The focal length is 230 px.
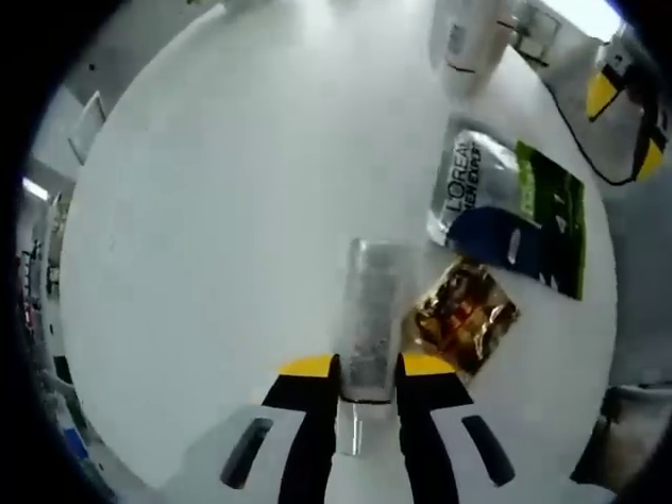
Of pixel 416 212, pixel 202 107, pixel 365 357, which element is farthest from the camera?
pixel 202 107

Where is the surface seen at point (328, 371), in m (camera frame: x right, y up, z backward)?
(-0.004, -0.049, -0.084)

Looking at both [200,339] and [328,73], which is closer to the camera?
[200,339]

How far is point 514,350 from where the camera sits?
0.345ft

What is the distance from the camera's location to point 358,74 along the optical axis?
0.539 ft

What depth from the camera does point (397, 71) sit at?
16.0 cm

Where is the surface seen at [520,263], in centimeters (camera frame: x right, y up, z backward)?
(12.2, -0.7, -11.3)

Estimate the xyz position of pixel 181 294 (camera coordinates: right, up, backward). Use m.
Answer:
(-0.124, -0.032, -0.146)

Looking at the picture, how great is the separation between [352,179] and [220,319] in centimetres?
13.1

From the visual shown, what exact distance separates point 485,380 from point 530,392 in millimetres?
52

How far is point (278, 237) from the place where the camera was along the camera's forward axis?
0.464 ft

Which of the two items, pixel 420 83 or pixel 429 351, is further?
pixel 420 83

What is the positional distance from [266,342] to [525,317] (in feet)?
0.573

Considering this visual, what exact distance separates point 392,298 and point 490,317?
0.072 m

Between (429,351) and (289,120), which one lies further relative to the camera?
(289,120)

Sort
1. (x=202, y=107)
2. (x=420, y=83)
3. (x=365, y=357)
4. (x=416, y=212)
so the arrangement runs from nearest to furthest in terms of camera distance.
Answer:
(x=365, y=357), (x=416, y=212), (x=420, y=83), (x=202, y=107)

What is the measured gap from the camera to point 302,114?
0.527 feet

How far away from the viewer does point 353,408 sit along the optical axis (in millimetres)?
115

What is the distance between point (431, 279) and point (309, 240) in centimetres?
7.6

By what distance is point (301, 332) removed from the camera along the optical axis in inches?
5.05

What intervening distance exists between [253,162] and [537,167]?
231 millimetres

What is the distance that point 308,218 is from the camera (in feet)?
0.462

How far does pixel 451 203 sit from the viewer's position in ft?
0.418
